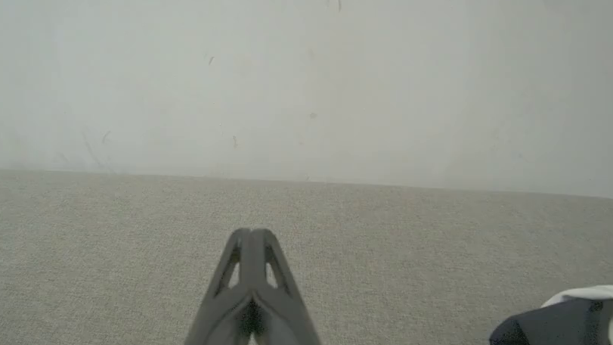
The depth of the surface at x=30, y=197 is 39.2 centimetres.
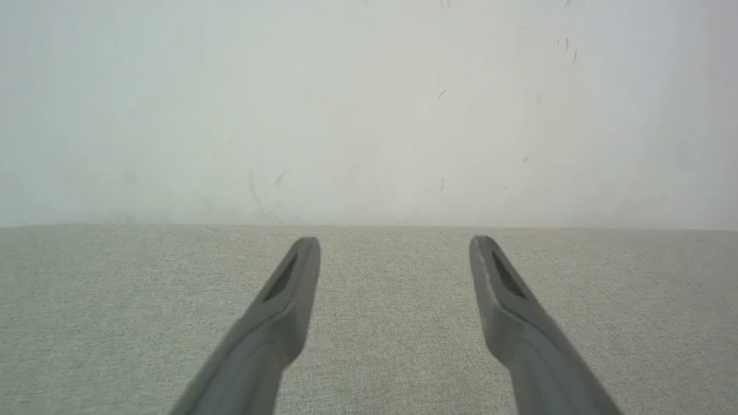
The depth of the surface at x=178, y=244 is 36.5 centimetres.
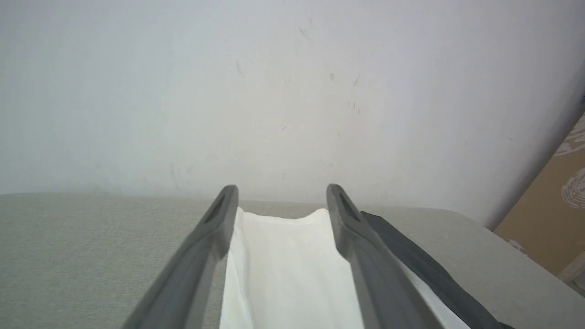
The depth of the surface at x=110, y=107 is 43.2 centimetres.
